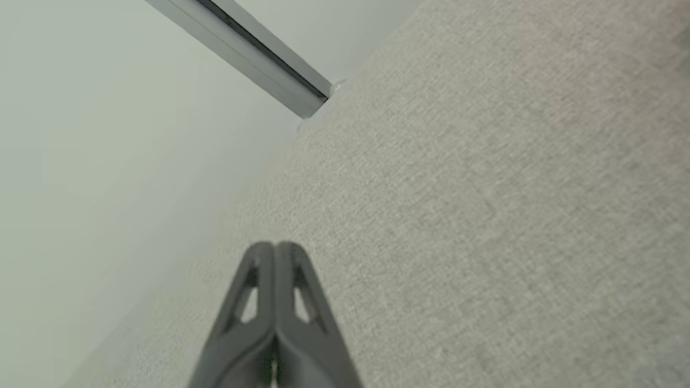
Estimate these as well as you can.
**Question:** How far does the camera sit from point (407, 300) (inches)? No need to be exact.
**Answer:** Approximately 8in.

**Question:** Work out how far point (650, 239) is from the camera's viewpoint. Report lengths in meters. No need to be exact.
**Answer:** I'd say 0.16m.

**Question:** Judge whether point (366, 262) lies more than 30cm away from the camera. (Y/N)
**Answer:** N

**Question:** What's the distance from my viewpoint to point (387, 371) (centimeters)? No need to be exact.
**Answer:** Close to 20cm.

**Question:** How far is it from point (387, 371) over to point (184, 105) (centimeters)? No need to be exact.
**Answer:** Roughly 57cm.

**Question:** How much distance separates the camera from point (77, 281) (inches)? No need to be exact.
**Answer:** 32in from the camera.

